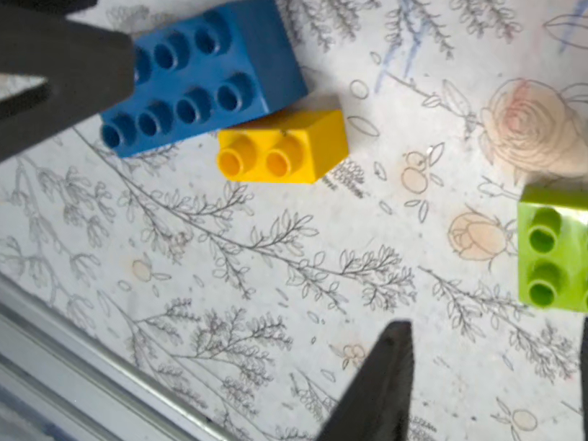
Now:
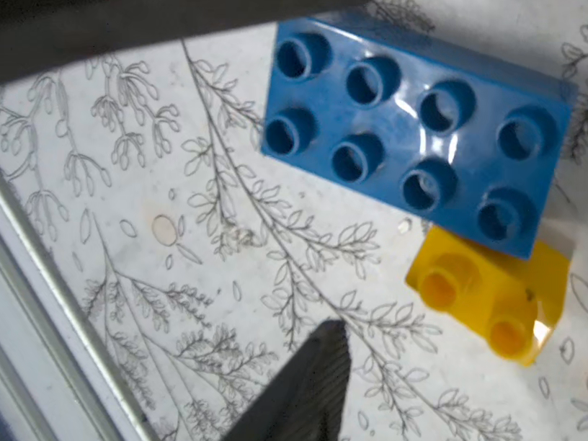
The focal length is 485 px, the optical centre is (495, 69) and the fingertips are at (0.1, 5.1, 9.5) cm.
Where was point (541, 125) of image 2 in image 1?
[214, 21]
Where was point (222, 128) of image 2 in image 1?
[130, 175]
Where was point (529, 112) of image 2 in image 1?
[204, 18]
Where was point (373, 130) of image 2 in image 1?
[155, 98]
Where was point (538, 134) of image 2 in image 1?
[215, 29]
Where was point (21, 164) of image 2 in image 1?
[51, 289]
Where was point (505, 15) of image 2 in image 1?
out of view
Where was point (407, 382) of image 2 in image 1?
[318, 268]
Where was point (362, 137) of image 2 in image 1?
[152, 106]
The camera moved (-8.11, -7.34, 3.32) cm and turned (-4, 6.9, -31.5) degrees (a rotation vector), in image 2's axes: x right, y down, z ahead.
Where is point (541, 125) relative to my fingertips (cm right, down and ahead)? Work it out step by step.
Same point in image 1: (214, 21)
Lens distortion: small
Without the rotation = (214, 21) rotated by (4, -6.9, 31.5) degrees = (211, -188)
Shift in x = 211 - 541 = -330 px
Pixels from centre = 211 - 495 = -284 px
Depth = (focal length * move right - pixels from centre * move ahead) / shift = (485 * (-8.11) - (-284) * 3.32) / (-330) = (-3933.35 - (-942.88)) / (-330) = -2990.47 / (-330) = 9.1 cm
Right of the camera = (x - centre x) * depth / focal length = (541 - 495) * 9.1 / 485 = 0.9 cm
Down from the camera = (y - centre y) * depth / focal length = (125 - 69) * 9.1 / 485 = 1.1 cm
From the fingertips = (right, down, depth) - fingertips = (0.9, 1.1, 9.1) - (0.1, 5.1, 9.5) = (0.8, -4.0, -0.4) cm
Between the fingers? no
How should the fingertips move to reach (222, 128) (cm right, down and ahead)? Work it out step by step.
Same point in image 1: (130, 175)
Lens distortion: small
Without the rotation = (130, 175) rotated by (4, -6.9, 31.5) degrees = (38, -94)
Shift in y = -94 - 128 = -222 px
Pixels from centre = -94 - 69 = -163 px
Depth = (focal length * move down - pixels from centre * move ahead) / shift = (485 * (-7.34) - (-163) * 3.32) / (-222) = (-3559.9 - (-541.16)) / (-222) = -3018.74 / (-222) = 13.6 cm
Right of the camera ~ -7.7 cm
Down from the camera ~ 1.5 cm
From the fingertips = (right, down, depth) - fingertips = (-7.7, 1.5, 13.6) - (0.1, 5.1, 9.5) = (-7.8, -3.6, 4.1) cm
Between the fingers? no
